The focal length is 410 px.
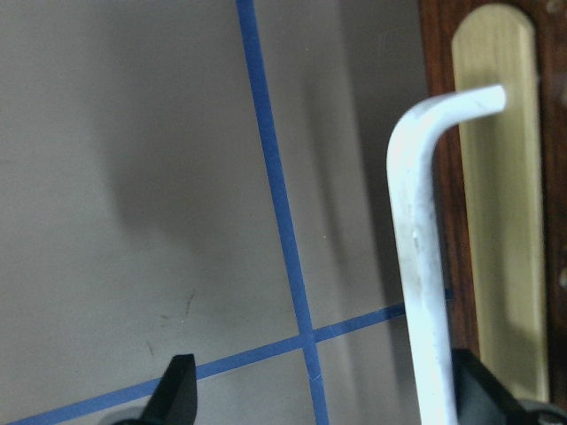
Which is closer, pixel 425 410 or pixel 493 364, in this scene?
pixel 425 410

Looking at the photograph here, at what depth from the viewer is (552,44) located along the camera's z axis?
12.4 cm

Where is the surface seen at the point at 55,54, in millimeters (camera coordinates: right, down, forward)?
(-120, -83, 214)

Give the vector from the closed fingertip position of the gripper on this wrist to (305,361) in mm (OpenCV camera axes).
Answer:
(1, 47, 130)

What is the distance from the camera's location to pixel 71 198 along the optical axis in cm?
22.9

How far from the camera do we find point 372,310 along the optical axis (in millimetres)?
297

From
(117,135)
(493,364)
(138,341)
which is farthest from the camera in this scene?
(138,341)

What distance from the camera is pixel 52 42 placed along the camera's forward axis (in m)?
0.212

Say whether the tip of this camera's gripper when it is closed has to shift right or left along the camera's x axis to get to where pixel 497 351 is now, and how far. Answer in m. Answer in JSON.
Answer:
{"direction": "right", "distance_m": 0.074}

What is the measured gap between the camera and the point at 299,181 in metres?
0.263

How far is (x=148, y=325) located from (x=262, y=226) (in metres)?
0.094

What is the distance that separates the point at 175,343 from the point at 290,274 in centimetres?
8.5

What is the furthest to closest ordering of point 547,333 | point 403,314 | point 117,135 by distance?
point 403,314 → point 117,135 → point 547,333

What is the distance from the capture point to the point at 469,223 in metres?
0.166

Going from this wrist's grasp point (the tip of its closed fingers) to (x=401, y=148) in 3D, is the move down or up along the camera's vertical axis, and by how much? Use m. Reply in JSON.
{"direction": "up", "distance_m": 0.079}

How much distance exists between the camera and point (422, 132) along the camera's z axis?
0.426ft

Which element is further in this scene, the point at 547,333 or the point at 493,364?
the point at 493,364

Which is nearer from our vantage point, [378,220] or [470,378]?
[470,378]

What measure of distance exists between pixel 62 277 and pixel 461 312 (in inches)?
8.48

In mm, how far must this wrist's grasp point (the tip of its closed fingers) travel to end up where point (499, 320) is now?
74

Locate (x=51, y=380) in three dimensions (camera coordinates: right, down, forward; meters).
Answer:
(-0.141, 0.100, 0.246)

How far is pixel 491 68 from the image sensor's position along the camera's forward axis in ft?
0.455

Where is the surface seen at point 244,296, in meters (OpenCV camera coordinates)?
(-0.027, 0.054, 0.268)

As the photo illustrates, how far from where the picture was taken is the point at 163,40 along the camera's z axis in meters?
0.226

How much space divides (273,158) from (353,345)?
0.148 meters

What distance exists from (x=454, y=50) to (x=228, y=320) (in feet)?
0.660

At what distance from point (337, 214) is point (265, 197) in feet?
0.167
